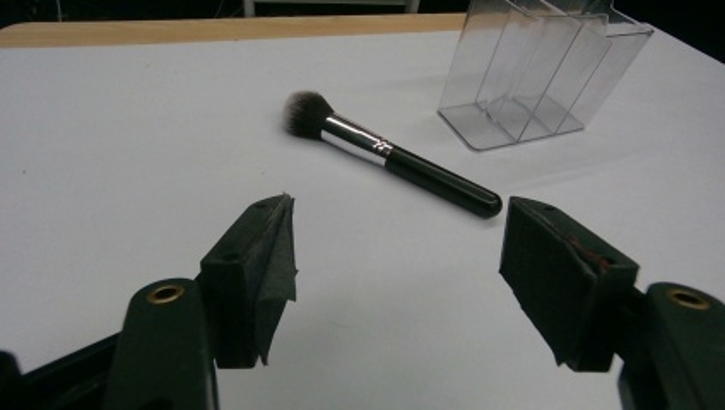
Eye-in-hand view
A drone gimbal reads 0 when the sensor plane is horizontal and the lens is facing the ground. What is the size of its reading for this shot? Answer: 43°.
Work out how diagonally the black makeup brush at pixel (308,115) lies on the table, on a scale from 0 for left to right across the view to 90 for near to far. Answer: 26°.
